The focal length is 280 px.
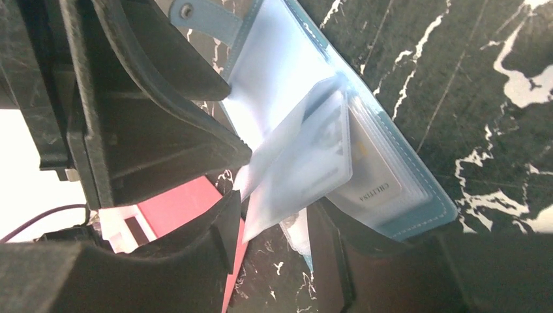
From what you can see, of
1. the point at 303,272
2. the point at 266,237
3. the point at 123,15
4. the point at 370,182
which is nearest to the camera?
the point at 123,15

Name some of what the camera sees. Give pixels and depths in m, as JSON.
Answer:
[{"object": "credit card", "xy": [368, 183], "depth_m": 0.153}]

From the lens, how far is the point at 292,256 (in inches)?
8.44

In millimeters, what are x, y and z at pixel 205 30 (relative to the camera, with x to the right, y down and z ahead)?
(-47, -85, 185)

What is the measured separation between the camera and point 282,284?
0.232 metres

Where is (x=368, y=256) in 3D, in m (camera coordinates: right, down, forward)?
(0.017, 0.018, 0.052)

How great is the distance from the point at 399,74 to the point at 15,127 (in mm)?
685

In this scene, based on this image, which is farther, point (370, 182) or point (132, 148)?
point (370, 182)

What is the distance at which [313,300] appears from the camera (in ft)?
0.684

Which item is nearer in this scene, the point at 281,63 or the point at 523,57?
the point at 523,57

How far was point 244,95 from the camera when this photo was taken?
0.202m

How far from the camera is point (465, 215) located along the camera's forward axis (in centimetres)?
12.2

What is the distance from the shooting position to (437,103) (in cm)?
12.0

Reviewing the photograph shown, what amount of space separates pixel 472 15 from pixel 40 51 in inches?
6.11

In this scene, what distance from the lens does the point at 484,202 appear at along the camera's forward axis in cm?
11.6

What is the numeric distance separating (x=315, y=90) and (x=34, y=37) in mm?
115

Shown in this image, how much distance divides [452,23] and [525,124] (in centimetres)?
4.6

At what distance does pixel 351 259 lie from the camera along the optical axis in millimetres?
62
